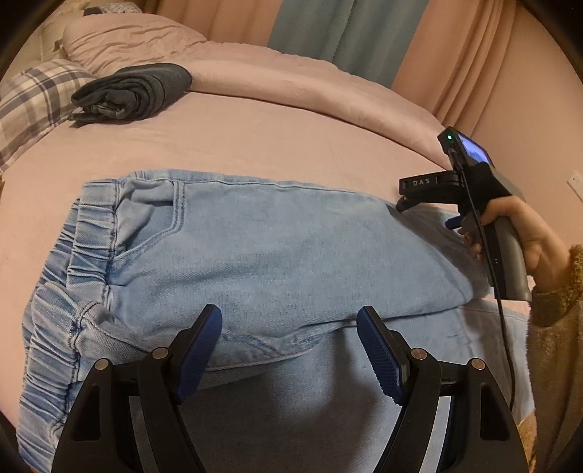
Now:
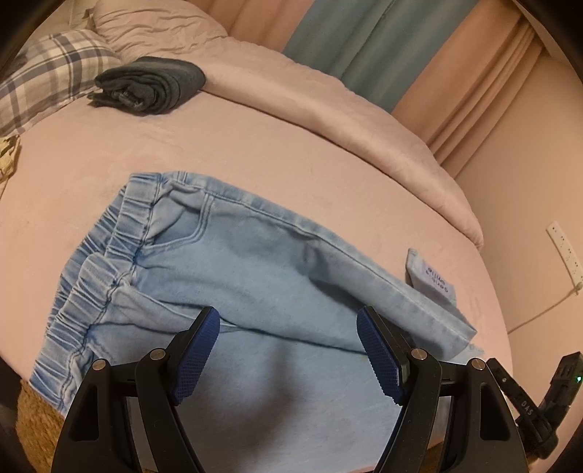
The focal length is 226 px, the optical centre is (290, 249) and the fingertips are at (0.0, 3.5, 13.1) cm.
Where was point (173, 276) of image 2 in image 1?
[163, 281]
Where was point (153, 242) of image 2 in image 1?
[126, 249]
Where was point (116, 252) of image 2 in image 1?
[81, 273]
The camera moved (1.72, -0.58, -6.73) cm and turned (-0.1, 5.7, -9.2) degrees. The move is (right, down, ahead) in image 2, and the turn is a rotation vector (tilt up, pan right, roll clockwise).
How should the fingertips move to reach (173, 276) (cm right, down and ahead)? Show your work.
Match in image 1: (163, 281)
Lens distortion: large, but it mostly cancels out here
Corrected for the turn = (163, 281) rotated by (0.1, -5.7, 9.2) degrees = (128, 259)
Parallax in x = 128 - 173 = -45 px
Pixels from centre = 128 - 290 = -162 px
Depth = (focal length * move right - pixels from centre * move ahead) / parallax = (226 * 1.72 - (-162) * (-6.73)) / (-45) = (388.72 - 1090.26) / (-45) = -701.54 / (-45) = 15.6 cm
Right of the camera ≈ -9.0 cm
Down from the camera ≈ 2.1 cm
From the fingertips = (right, down, depth) - fingertips = (-9.0, 2.1, 15.6) - (0.0, 3.5, 13.1) = (-9.0, -1.4, 2.5) cm
Between the fingers? no
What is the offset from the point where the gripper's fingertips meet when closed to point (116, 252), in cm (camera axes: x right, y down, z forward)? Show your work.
Match in image 1: (81, 273)
Lens distortion: too large to triangulate
Estimated depth ≈ 14.1 cm
Right of the camera ≈ -13.9 cm
Down from the camera ≈ 0.2 cm
From the fingertips = (right, down, depth) - fingertips = (-13.9, 0.2, 14.1) - (0.0, 3.5, 13.1) = (-13.9, -3.3, 1.0) cm
Between the fingers? no
